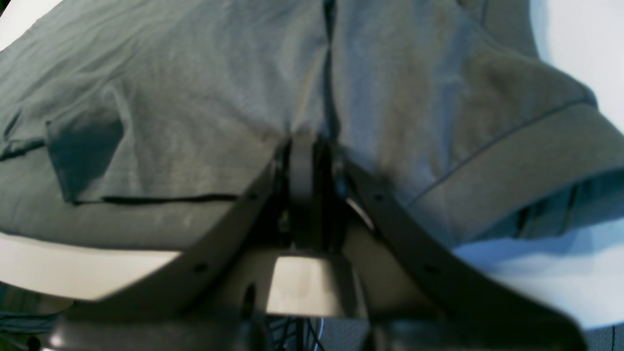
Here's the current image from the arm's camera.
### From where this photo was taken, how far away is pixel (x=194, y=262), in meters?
Looks like 0.058 m.

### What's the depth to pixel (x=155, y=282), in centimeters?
5.2 cm, roughly.

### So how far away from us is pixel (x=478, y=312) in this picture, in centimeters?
I'd say 4.7 cm.

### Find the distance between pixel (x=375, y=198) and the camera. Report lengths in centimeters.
Pixel (x=375, y=198) sits about 8.0 cm away.

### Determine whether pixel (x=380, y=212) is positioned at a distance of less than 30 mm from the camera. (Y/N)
N

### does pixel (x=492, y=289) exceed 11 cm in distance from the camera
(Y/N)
N

